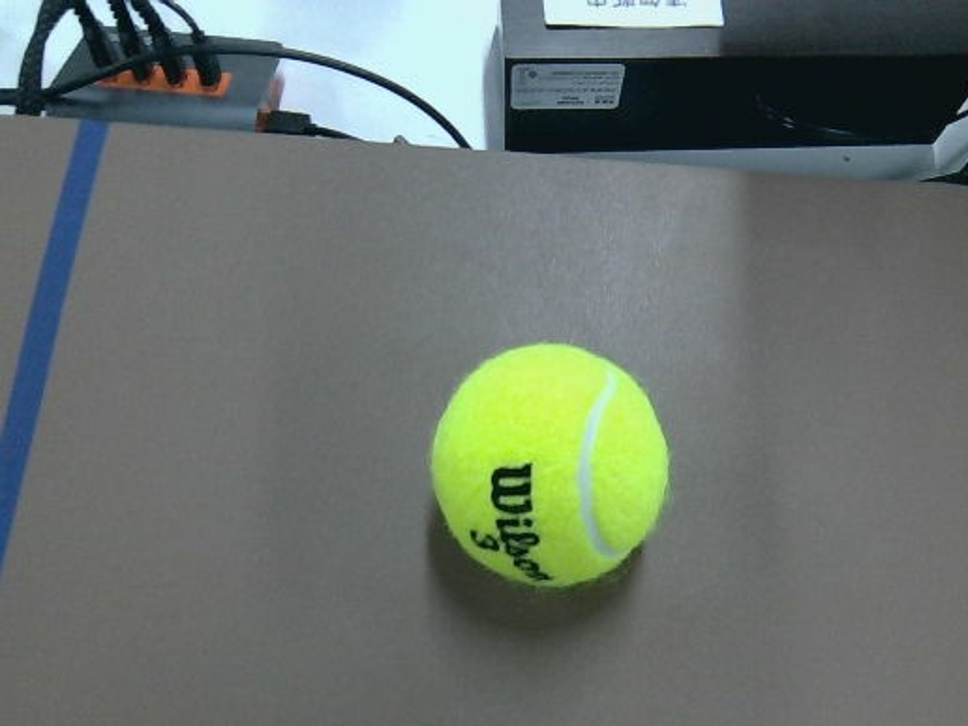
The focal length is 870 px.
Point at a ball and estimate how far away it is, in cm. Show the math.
Location: (548, 458)
Edge pixels: (497, 572), (603, 359)
Size in pixels = √((603 − 497)² + (572 − 359)²) = 238 px
Real size ≈ 6.6 cm
Distance = focal length × real size / size in pixels = 870 × 6.6 / 238 = 24.1 cm
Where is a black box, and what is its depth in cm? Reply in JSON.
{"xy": [801, 74], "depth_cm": 39.0}
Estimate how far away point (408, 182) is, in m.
0.311
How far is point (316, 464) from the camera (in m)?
0.278
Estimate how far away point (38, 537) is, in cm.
26.3
